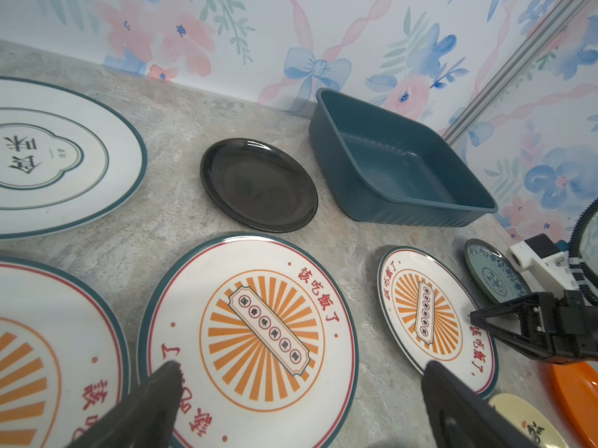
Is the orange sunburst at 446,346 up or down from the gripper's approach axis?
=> down
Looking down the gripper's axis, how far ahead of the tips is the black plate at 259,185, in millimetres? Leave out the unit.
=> 252
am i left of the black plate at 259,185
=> no
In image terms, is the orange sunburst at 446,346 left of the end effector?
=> no
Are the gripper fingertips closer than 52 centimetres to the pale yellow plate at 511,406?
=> yes
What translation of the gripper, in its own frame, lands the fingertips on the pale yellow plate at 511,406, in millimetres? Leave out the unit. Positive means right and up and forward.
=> [239, -216, 109]
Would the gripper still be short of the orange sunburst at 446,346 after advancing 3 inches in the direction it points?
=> yes
